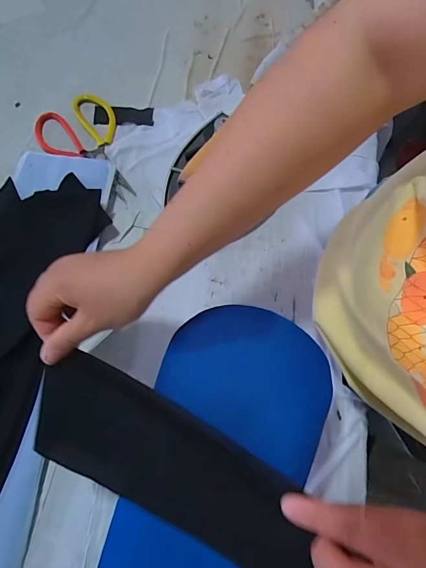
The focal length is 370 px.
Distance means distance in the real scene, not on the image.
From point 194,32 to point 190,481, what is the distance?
627 mm

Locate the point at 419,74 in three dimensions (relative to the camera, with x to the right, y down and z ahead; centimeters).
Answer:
(12.1, -12.3, 21.6)

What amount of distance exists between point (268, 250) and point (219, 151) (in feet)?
0.798

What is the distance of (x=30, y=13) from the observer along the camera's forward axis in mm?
574

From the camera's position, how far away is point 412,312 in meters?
0.249

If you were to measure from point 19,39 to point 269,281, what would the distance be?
0.525 meters

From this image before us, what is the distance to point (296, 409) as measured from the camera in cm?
29.8

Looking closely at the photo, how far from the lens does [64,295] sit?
26.9 centimetres

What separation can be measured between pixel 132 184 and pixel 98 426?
12.50 inches

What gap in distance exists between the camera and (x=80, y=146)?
505mm

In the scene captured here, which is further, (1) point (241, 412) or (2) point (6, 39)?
(2) point (6, 39)

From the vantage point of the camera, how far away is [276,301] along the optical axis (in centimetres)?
45.8

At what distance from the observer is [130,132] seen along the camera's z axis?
517 millimetres

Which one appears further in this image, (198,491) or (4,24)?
(4,24)

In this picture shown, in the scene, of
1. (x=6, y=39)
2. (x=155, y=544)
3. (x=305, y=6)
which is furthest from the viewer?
(x=305, y=6)

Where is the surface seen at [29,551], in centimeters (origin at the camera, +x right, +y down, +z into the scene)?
(-18.0, 26.3, 36.0)

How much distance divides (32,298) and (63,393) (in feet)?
0.253

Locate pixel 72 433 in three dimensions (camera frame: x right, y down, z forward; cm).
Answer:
(-10.7, 11.3, 27.9)

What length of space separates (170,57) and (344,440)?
58.2 cm

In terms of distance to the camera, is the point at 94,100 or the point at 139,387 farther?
the point at 94,100

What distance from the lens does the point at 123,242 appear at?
1.542 feet

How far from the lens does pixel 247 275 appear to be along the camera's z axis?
1.522 ft

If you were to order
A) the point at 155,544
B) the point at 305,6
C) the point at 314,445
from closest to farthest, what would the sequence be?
the point at 155,544 → the point at 314,445 → the point at 305,6
